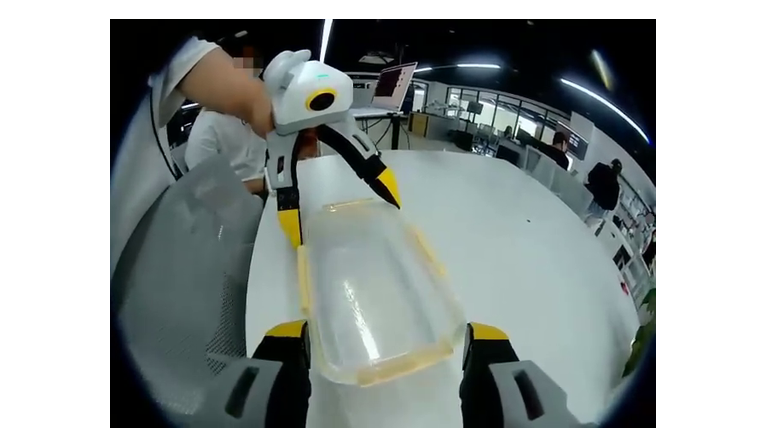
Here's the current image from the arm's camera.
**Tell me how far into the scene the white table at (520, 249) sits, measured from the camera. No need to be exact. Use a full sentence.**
The white table at (520, 249) appears at a camera distance of 273mm.

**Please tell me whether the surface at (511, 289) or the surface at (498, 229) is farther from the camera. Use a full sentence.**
Depth comparison of the surface at (511, 289) and the surface at (498, 229): the farther is the surface at (498, 229).

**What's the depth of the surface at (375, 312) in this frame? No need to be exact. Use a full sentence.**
The surface at (375, 312) has a depth from the camera of 159mm.

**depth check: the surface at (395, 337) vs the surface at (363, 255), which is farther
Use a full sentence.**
In terms of distance to the camera, between the surface at (395, 337) and the surface at (363, 255) the larger belongs to the surface at (363, 255).

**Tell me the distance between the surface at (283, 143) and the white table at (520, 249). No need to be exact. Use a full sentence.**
The white table at (520, 249) lies at a distance from the surface at (283, 143) of about 402mm.

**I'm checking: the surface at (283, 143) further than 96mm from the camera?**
yes

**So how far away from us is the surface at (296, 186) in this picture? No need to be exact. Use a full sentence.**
From the viewpoint of this photo, the surface at (296, 186) is 153mm away.

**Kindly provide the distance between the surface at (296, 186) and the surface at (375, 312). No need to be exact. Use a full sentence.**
The distance from the surface at (296, 186) to the surface at (375, 312) is 141mm.

